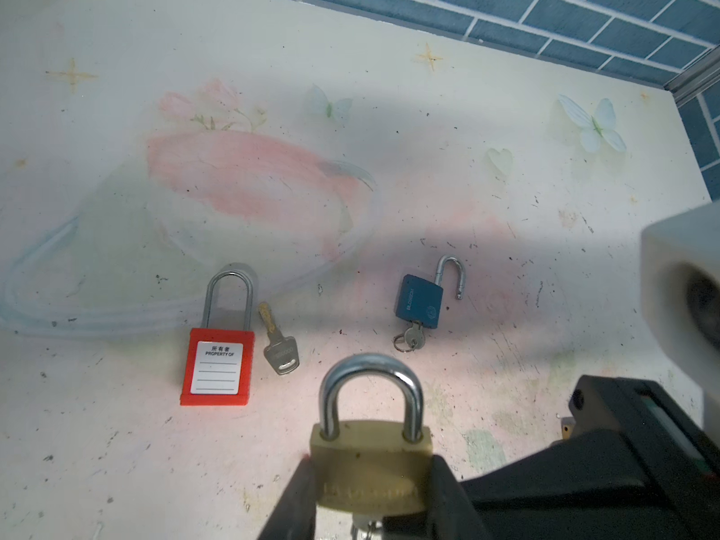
Using depth, how far is the point at [125, 154] from the point at [450, 83]? (in cm) Tell me briefly.

Best guess: 32.8 cm.

Could you check which is nearer to the camera, the point at [591, 398] or the point at [373, 236]? Answer in a sentence.

It looks like the point at [591, 398] is nearer.

What's the distance from my viewpoint to the point at [450, 83]? (in cm) Answer in a sentence.

Its depth is about 36.2 cm.

What's the depth of the point at [453, 380] in this frame? (in cm) Answer in a sentence.

The point at [453, 380] sits about 25.6 cm away.

